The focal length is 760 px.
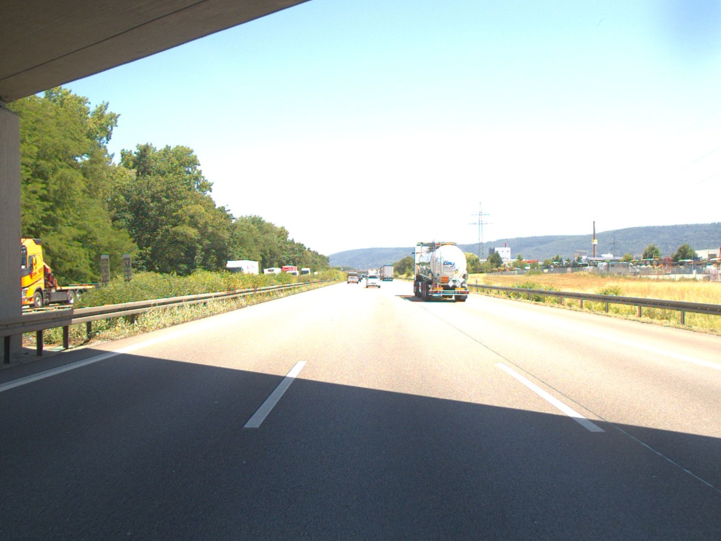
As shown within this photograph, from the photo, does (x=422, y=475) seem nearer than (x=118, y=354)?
Yes

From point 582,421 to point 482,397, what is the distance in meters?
1.72

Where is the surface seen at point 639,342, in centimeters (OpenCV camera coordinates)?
(655, 160, 1765)

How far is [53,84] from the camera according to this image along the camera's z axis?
14487mm

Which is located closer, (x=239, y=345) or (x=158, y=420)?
(x=158, y=420)

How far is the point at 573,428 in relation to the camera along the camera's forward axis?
7.56 meters

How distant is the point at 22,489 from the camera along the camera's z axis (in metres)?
5.44

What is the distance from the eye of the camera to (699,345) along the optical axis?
664 inches

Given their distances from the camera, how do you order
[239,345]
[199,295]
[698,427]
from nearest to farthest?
[698,427] → [239,345] → [199,295]

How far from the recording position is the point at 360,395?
9.73m

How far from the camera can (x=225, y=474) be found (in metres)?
5.80

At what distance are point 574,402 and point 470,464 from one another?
3.52m

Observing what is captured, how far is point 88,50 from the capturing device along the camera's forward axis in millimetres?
12236

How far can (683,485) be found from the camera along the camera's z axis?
219 inches

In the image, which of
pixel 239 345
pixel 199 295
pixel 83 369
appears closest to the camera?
pixel 83 369

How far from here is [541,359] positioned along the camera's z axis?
548 inches

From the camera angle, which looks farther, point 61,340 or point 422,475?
point 61,340

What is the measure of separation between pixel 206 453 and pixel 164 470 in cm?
62

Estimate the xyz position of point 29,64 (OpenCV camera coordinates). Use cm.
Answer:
(-555, -329, 1299)

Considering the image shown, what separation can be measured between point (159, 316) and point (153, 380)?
35.5ft

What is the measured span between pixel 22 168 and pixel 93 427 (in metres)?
9.94

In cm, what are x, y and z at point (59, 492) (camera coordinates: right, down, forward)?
(-205, 145, 529)

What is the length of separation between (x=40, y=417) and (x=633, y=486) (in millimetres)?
5900
